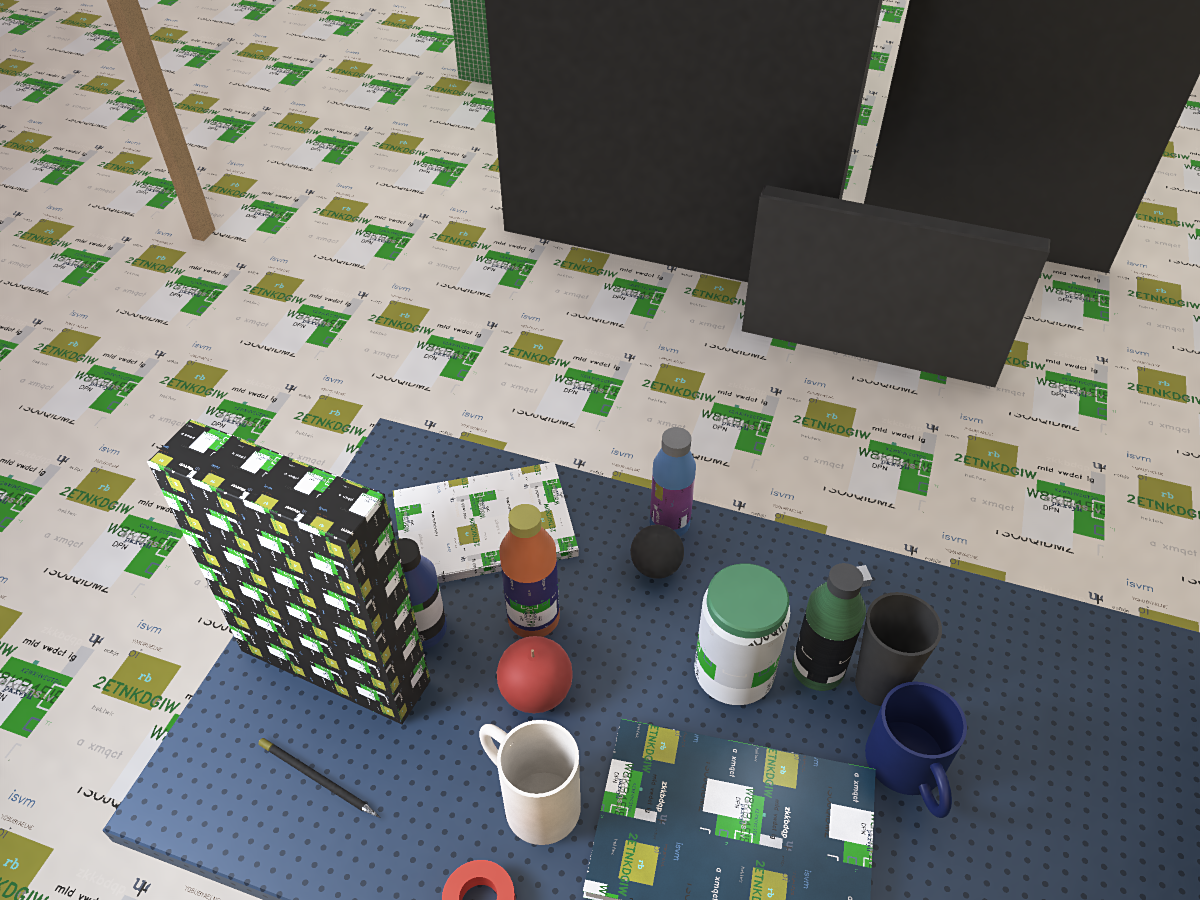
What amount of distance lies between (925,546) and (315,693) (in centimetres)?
127.8

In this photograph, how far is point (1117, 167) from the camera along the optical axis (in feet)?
7.454

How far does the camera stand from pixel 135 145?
9.325 ft

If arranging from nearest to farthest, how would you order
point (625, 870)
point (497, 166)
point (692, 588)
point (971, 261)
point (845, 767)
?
point (625, 870), point (845, 767), point (692, 588), point (971, 261), point (497, 166)

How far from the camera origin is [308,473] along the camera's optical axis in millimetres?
810

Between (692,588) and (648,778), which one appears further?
(692,588)

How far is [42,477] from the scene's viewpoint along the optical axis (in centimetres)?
203.7

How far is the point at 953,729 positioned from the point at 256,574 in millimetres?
633

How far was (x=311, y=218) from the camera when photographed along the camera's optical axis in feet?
8.577

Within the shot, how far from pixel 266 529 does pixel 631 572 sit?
0.421m

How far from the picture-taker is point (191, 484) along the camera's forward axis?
2.668 ft

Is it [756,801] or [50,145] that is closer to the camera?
[756,801]

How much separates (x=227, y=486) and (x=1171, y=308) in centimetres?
228.4

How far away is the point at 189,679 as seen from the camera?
5.701 ft

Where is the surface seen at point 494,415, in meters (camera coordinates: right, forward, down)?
(-0.221, 2.150, -0.072)

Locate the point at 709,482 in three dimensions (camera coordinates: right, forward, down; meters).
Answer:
(0.216, 2.027, 0.064)

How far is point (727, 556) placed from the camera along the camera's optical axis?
1115 mm

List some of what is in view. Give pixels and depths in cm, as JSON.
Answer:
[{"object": "bottle", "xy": [673, 481], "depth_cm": 106.0}]
